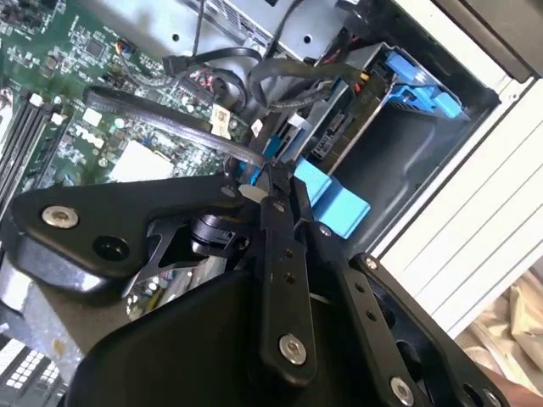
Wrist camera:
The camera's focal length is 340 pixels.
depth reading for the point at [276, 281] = 3.1 in.
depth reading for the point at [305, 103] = 7.6 in.
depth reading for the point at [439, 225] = 15.2 in.
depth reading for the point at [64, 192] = 3.0 in.
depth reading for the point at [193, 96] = 11.6 in.
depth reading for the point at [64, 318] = 2.4 in.
